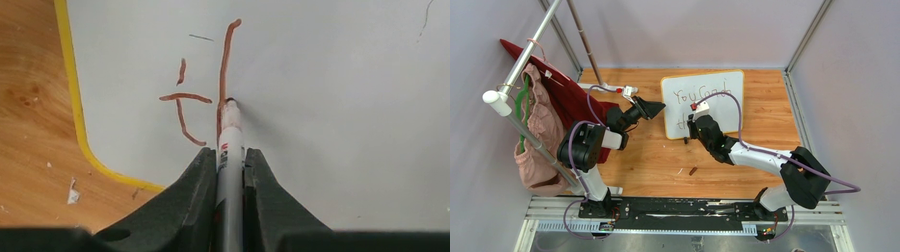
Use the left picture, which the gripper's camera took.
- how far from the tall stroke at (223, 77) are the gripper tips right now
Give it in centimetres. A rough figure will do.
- Roughly 5 centimetres
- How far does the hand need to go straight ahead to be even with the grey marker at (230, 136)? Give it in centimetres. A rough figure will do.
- Roughly 1 centimetre
